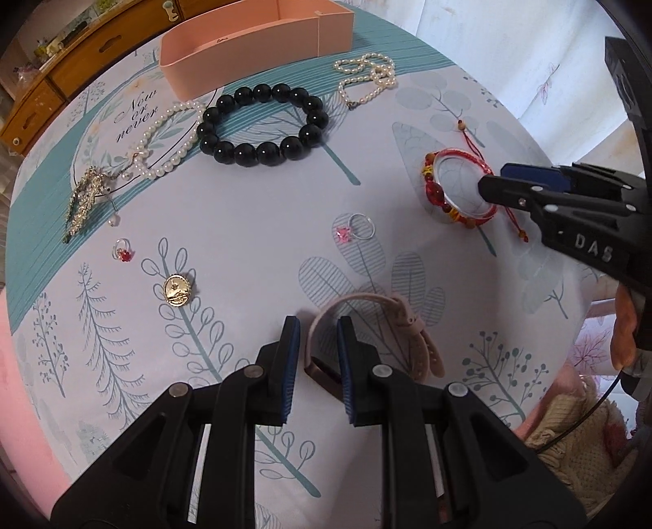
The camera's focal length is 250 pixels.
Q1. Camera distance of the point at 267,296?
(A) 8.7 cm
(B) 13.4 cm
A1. (B) 13.4 cm

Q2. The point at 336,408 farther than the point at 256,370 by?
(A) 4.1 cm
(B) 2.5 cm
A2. (A) 4.1 cm

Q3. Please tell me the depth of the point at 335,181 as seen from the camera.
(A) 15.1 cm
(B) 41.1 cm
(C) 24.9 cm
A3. (A) 15.1 cm

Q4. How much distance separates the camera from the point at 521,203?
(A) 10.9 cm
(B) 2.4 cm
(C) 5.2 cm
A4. (A) 10.9 cm

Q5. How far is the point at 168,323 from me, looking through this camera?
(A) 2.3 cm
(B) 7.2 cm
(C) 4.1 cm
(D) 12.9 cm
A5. (D) 12.9 cm

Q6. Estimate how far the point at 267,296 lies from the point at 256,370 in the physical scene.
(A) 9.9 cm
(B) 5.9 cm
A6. (B) 5.9 cm

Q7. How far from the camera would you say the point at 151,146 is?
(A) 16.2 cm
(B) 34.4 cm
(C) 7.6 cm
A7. (A) 16.2 cm

